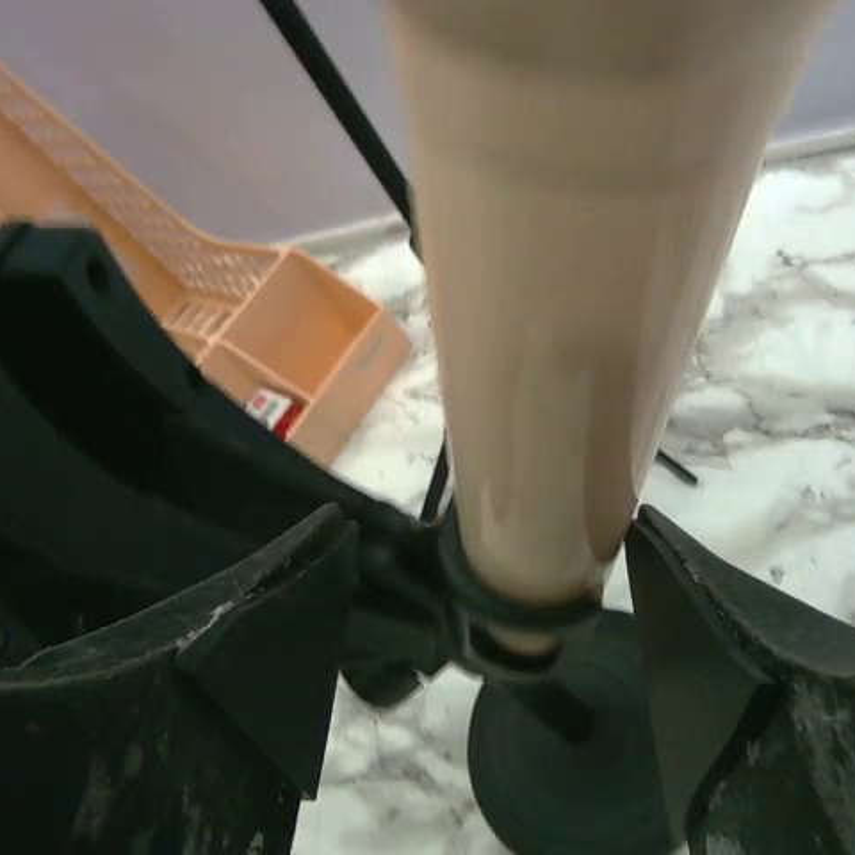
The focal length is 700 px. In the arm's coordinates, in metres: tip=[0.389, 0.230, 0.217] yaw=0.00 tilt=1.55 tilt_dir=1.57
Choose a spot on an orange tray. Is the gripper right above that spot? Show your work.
Orange tray: pixel (323, 341)
Spot straight below the gripper: (689, 753)
Offset right in the image: about -0.214 m
Offset up in the image: about 0.303 m
Image right, in the arm's axes = (cos(yaw), sin(yaw)) = (cos(0.00), sin(0.00)) = (1.000, 0.000)
Image up, in the arm's axes = (-sin(yaw), cos(yaw)) = (0.000, 1.000)
Move = offset right * image right + offset up * image up = -0.214 * (1.000, 0.000) + 0.303 * (0.000, 1.000) = (-0.214, 0.303) m
New position = tip + move = (0.389, 0.230) + (-0.214, 0.303) = (0.175, 0.533) m
Length of the move = sqrt((-0.214)^2 + 0.303^2) = 0.371 m
Lined up (within 0.02 m)? 0.371 >= 0.02, so no
